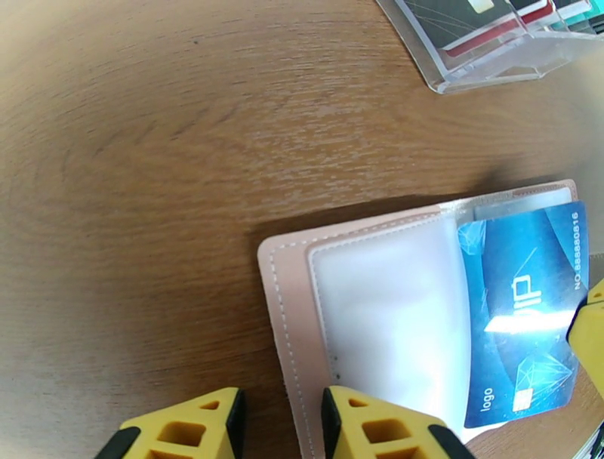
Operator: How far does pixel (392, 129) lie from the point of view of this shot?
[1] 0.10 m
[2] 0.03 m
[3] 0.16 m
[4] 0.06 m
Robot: [1]
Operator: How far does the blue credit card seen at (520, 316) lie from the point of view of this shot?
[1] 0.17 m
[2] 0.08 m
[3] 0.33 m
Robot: [2]
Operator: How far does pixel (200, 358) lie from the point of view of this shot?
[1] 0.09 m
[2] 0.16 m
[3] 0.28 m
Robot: [1]
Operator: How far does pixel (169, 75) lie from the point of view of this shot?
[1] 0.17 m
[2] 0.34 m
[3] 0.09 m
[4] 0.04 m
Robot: [3]
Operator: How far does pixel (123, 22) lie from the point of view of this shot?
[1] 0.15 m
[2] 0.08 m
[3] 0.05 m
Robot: [2]
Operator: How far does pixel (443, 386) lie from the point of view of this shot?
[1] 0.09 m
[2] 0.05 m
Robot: [1]
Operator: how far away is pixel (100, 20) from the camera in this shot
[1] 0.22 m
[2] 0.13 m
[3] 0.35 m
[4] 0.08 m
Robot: [4]
